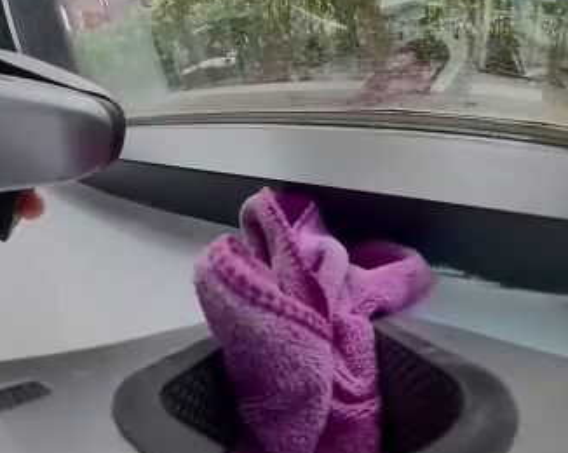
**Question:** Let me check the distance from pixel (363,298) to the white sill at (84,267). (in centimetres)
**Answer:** ~22.4 centimetres

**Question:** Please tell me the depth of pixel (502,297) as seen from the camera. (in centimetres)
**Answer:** ~10.8 centimetres

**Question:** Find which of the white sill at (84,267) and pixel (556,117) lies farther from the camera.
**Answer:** the white sill at (84,267)

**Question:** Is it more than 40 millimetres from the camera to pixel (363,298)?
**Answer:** yes

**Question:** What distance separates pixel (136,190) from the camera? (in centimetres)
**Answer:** ~23.6 centimetres

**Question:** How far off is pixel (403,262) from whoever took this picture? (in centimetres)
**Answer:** ~10.7 centimetres

